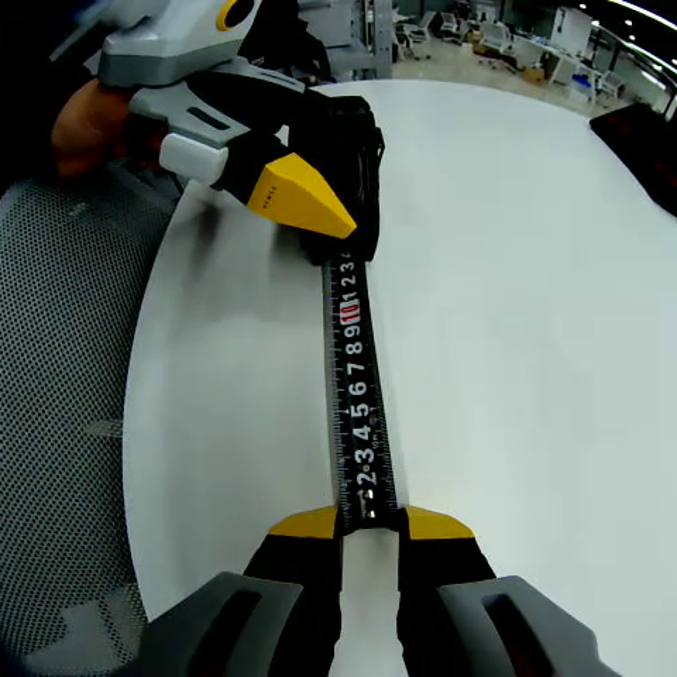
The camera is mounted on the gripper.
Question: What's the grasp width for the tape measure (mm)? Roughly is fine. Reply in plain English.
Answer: The real-world width of the tape measure is close to 23mm.

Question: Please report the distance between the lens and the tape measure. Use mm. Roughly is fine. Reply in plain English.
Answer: The distance from the camera to the tape measure is 117mm.

